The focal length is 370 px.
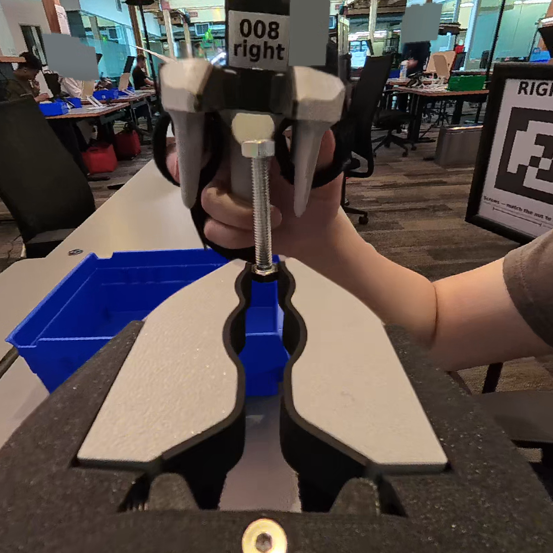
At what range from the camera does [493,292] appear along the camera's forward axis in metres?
0.35

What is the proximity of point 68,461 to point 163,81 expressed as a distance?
0.12 metres

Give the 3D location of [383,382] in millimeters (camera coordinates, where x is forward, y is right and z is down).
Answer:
(79, 23, 23)

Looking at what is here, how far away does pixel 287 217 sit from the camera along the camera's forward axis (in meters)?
0.24

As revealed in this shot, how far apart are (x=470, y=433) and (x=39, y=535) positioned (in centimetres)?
7.3

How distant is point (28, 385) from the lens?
450 millimetres

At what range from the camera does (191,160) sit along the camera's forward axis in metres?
0.16

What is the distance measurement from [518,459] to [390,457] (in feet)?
0.07

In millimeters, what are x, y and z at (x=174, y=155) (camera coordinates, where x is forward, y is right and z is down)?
(187, -52, -61)

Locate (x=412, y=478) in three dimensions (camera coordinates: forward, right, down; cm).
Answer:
(6.2, 2.3, 3.4)

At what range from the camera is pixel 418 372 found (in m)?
0.08

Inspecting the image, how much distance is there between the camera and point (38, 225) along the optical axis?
124.5 centimetres

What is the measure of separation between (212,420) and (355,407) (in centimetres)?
2.8

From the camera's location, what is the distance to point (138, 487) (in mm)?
59

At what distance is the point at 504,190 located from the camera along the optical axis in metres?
0.74

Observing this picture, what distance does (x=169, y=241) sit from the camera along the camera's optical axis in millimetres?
912
